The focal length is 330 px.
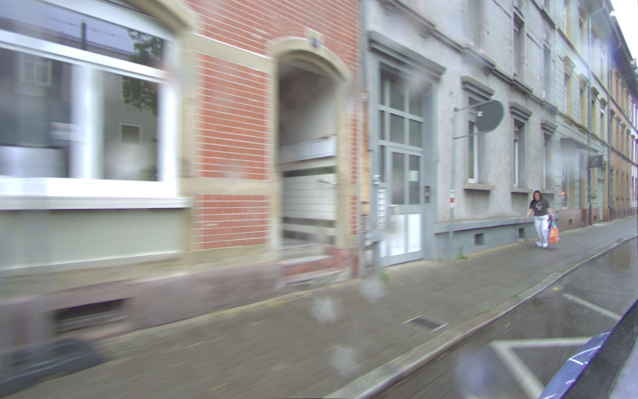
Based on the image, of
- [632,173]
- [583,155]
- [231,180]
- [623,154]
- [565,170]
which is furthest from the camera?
[632,173]

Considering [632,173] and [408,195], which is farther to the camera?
[632,173]

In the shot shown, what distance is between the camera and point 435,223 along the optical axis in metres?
6.93

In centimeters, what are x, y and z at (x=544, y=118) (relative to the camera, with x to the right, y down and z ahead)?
(826, -266, 1187)

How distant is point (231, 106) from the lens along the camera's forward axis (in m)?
3.97

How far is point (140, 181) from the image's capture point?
3532mm

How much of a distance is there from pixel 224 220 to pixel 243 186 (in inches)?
18.5

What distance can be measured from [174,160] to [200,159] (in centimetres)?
30

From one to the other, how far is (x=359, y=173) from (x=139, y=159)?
324cm

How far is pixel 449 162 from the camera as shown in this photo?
745 cm

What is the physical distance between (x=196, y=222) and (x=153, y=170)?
2.42 feet

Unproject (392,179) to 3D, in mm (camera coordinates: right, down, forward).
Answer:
(1494, -296, 6335)

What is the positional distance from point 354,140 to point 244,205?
2.27 metres

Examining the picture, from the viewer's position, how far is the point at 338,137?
5356 mm

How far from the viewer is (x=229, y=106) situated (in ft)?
13.0

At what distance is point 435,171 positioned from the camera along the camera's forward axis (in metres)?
7.00

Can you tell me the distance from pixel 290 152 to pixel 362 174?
1611mm

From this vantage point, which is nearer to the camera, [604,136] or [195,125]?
[195,125]

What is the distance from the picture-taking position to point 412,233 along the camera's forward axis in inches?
267

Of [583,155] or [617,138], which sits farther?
[617,138]

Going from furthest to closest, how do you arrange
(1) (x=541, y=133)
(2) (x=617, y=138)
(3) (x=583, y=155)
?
(2) (x=617, y=138)
(3) (x=583, y=155)
(1) (x=541, y=133)

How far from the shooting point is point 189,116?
3692 millimetres

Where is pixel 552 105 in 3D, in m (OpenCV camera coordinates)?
(9.04, -3.28, 12.53)
